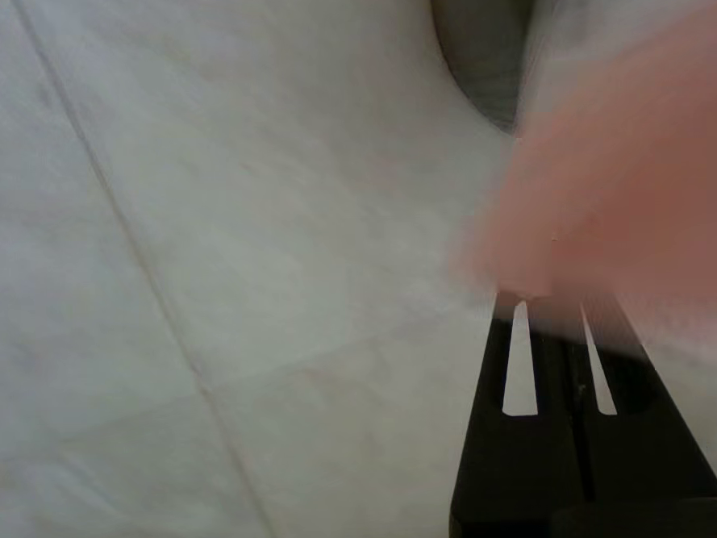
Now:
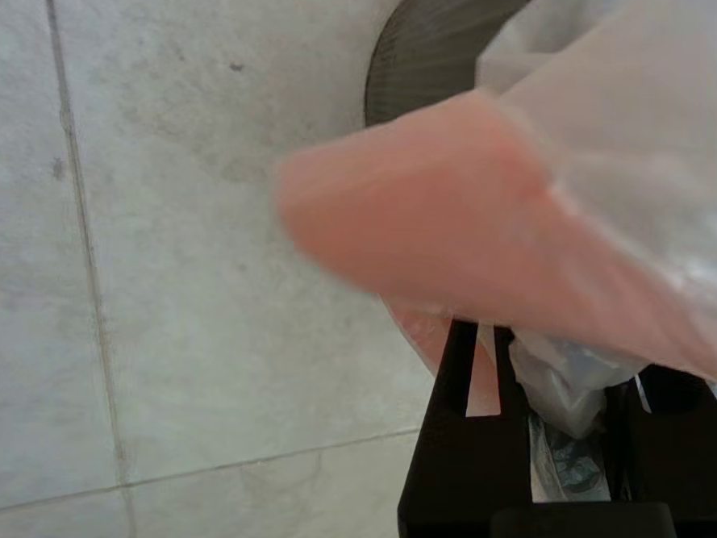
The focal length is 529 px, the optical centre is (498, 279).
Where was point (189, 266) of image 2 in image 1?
[198, 174]
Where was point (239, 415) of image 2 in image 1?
[289, 316]
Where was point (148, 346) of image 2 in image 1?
[184, 261]
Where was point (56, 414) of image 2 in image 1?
[124, 338]
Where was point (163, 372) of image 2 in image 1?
[205, 284]
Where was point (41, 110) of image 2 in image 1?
[7, 35]
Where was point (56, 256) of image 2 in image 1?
[73, 186]
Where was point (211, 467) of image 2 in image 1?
[277, 369]
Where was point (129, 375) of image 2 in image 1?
[176, 292]
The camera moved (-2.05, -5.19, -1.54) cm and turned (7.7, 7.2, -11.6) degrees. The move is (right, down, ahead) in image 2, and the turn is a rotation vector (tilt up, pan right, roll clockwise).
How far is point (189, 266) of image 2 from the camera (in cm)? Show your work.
Match in image 1: (198, 174)
Lens distortion: small
Corrected for the turn = (198, 174) rotated by (-7.7, -7.2, 11.6) degrees = (135, 173)
Disparity in y = 173 - 266 = -93 px
Pixels from centre = 173 - 279 = -106 px
Depth = (focal length * move down - pixels from centre * move ahead) / disparity = (529 * (-5.19) - (-106) * (-1.54)) / (-93) = (-2745.51 - 163.24) / (-93) = -2908.75 / (-93) = 31.3 cm
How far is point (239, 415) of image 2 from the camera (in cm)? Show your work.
Match in image 1: (289, 316)
Lens distortion: small
Corrected for the turn = (289, 316) rotated by (-7.7, -7.2, 11.6) degrees = (193, 339)
Disparity in y = 339 - 415 = -76 px
Pixels from centre = 339 - 279 = 60 px
Depth = (focal length * move down - pixels from centre * move ahead) / disparity = (529 * (-5.19) - 60 * (-1.54)) / (-76) = (-2745.51 - (-92.4)) / (-76) = -2653.11 / (-76) = 34.9 cm
